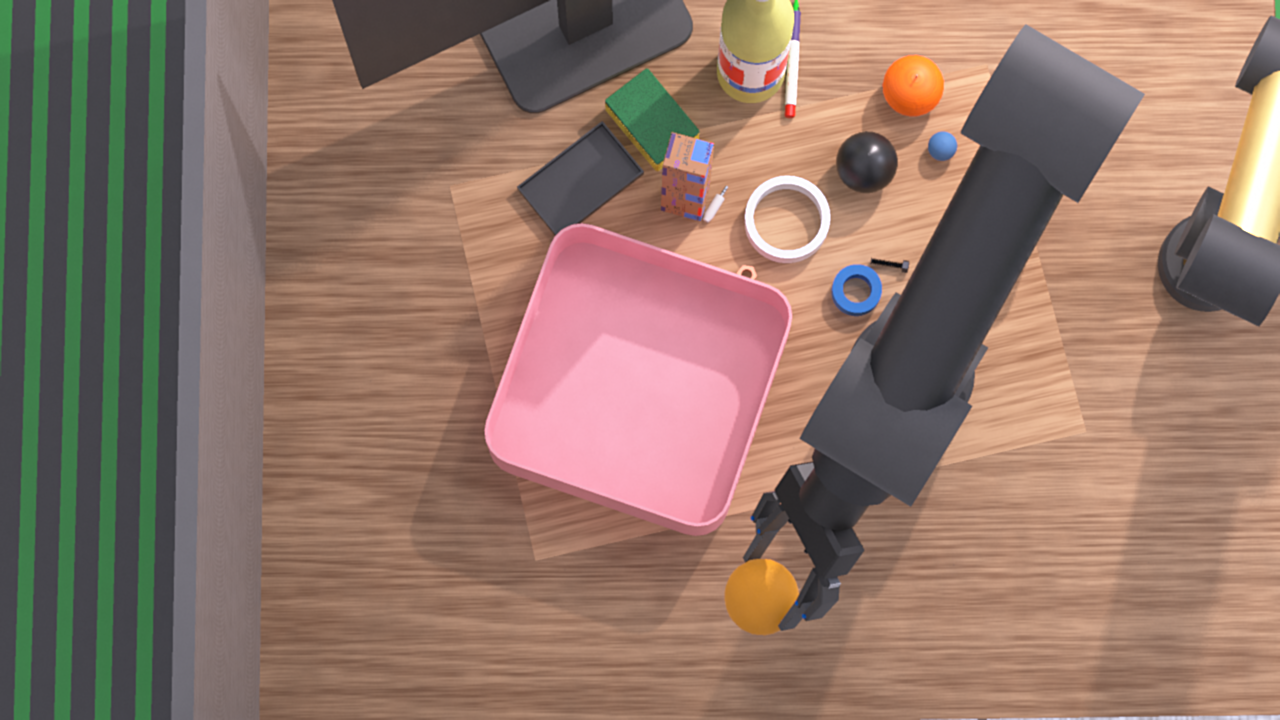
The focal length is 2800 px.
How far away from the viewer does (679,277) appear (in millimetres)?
3074

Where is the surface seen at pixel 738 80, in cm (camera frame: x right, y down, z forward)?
(10.7, -30.4, 304.5)

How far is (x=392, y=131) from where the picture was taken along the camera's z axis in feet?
10.201

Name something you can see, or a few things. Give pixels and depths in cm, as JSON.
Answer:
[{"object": "plug", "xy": [714, 205], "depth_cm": 308.2}]

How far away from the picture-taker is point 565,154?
3101mm

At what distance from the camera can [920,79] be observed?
3057 mm

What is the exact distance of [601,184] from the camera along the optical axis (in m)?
3.094

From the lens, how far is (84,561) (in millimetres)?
3777

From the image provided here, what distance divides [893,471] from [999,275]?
0.197 m

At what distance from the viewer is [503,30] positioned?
3.122 meters

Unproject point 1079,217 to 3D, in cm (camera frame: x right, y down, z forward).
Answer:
(48.5, -15.7, 309.2)

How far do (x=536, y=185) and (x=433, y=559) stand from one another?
429 millimetres

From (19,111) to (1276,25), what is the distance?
184.9cm

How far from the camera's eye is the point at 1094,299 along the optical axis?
3.073 metres

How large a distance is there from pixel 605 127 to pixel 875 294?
35.1 centimetres
